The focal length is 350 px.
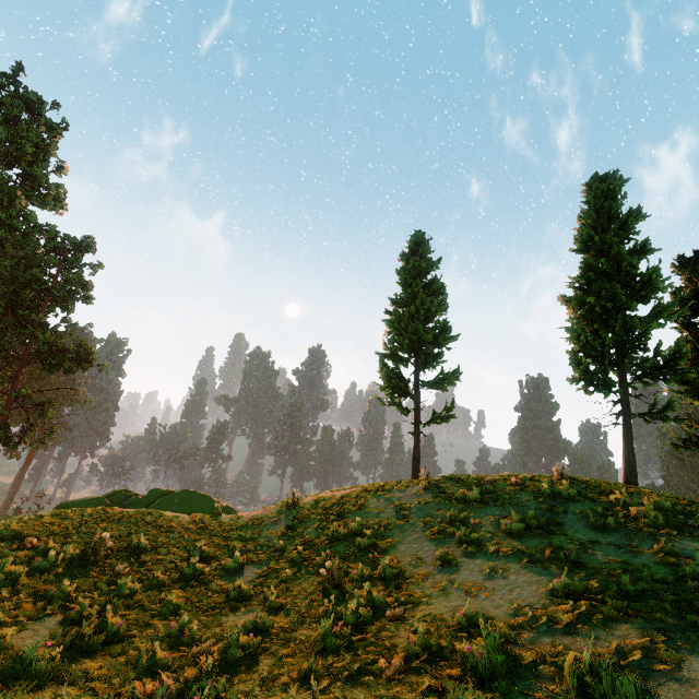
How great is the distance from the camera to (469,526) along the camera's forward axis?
10.6 m

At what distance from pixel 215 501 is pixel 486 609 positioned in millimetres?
17129

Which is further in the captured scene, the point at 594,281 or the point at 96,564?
the point at 594,281

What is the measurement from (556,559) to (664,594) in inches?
95.1

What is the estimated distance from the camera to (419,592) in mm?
7734

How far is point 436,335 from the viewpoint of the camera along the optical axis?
20.4 meters

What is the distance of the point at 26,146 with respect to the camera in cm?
3062

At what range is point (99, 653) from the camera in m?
5.57

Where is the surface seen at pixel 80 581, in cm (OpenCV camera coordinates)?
(-627, 541, 814)

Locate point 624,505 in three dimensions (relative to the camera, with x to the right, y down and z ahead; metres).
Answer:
(8.31, 4.71, 10.57)

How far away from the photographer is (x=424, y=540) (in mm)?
10562

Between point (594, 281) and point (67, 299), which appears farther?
point (67, 299)

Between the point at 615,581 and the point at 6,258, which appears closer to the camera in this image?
the point at 615,581

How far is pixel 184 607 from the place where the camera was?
25.8 ft

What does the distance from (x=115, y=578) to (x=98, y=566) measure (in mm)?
953

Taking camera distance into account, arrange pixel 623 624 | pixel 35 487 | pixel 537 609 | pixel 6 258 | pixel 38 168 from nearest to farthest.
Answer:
1. pixel 623 624
2. pixel 537 609
3. pixel 6 258
4. pixel 38 168
5. pixel 35 487

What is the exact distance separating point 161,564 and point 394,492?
8866mm

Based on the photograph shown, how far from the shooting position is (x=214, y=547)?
1237 cm

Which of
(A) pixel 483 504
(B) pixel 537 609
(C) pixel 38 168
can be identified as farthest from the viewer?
(C) pixel 38 168

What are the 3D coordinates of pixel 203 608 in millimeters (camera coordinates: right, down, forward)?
(-3333, 5929, 7988)

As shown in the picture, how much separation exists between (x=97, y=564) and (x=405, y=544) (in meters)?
8.55

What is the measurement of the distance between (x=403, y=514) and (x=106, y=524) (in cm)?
1021

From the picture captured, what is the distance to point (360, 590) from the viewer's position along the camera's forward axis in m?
8.23
